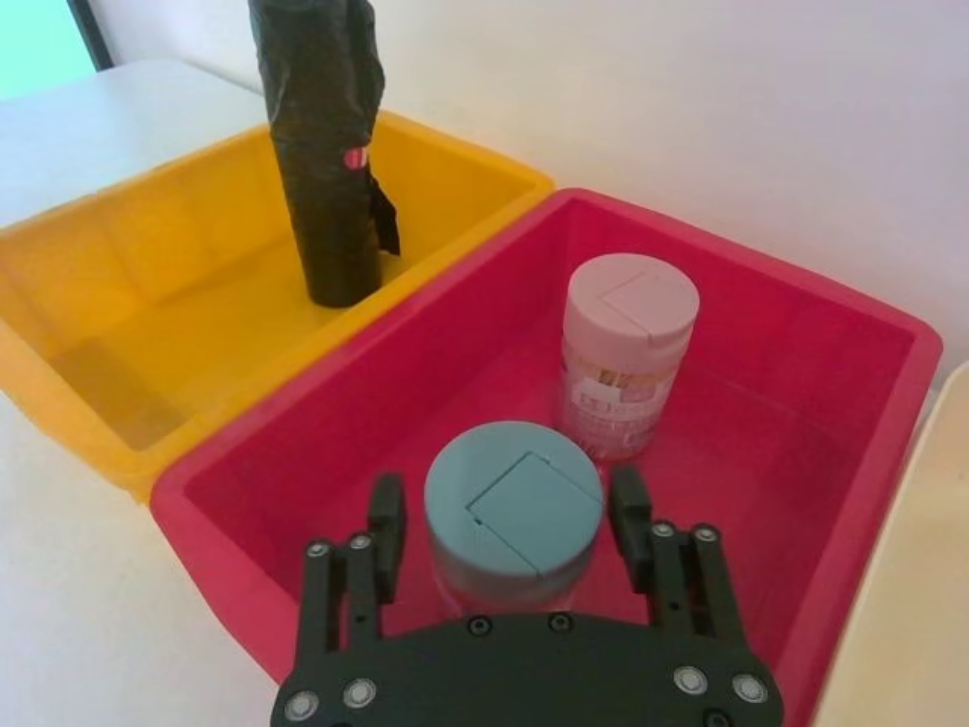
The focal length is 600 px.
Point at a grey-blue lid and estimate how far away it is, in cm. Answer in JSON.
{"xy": [514, 511], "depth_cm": 15.5}
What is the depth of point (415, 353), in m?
0.243
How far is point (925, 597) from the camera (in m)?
0.223
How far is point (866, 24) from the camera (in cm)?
24.7
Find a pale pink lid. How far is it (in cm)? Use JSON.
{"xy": [629, 303], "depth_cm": 21.7}
